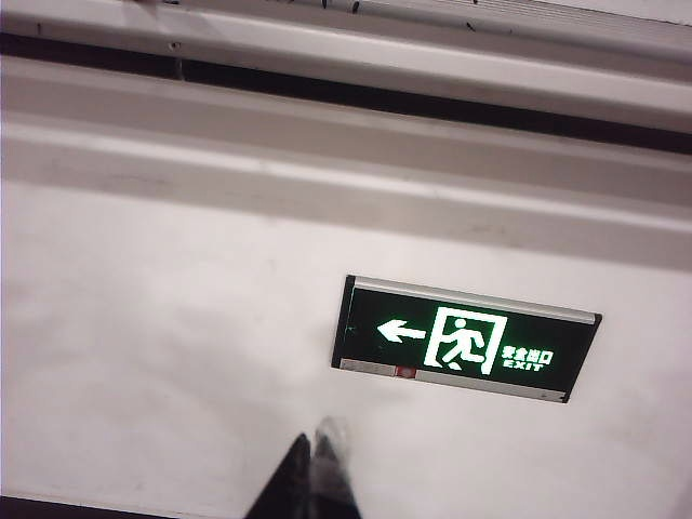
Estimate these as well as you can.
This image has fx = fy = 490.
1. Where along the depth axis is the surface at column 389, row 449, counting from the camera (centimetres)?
approximately 49.0 cm
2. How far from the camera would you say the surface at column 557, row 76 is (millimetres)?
approximately 270 mm
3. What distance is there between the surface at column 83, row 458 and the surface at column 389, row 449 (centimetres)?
approximately 31.0 cm
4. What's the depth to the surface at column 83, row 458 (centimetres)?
approximately 50.0 cm
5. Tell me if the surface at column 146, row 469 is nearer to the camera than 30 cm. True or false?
false
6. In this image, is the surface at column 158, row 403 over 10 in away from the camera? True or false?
true
